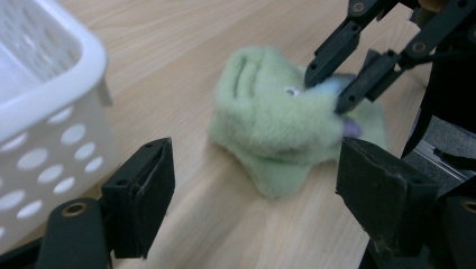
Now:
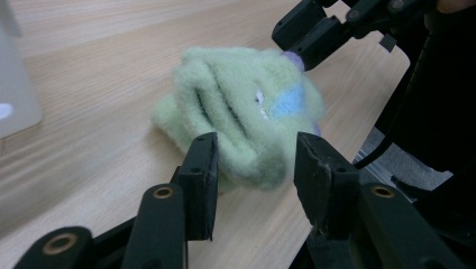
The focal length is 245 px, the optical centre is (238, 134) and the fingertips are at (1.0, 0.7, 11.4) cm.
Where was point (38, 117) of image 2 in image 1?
[118, 159]
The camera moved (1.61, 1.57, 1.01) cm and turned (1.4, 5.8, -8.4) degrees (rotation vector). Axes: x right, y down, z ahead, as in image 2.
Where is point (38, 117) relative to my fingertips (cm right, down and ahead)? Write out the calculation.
Same point in image 1: (118, 159)
Lens distortion: small
Corrected for the turn = (118, 159) rotated by (-1.4, -5.8, 8.4) degrees = (82, 146)
Parallax in x = 82 − 38 = 44 px
Pixels from centre = 82 − 238 = -156 px
Depth = (focal length × move right − pixels from centre × move ahead) / parallax = (245 × 1.61 − (-156) × 1.01) / 44 = (394.45 − (-157.56)) / 44 = 552.01 / 44 = 12.5 cm
Right of the camera = (x − centre x) × depth / focal length = (38 − 238) × 12.5 / 245 = -10.2 cm
Down from the camera = (y − centre y) × depth / focal length = (117 − 134) × 12.5 / 245 = -0.9 cm
From the fingertips = (right, down, depth) − fingertips = (-10.2, -0.9, 12.5) − (1.0, 0.7, 11.4) = (-11.2, -1.6, 1.1) cm
Between the fingers? no
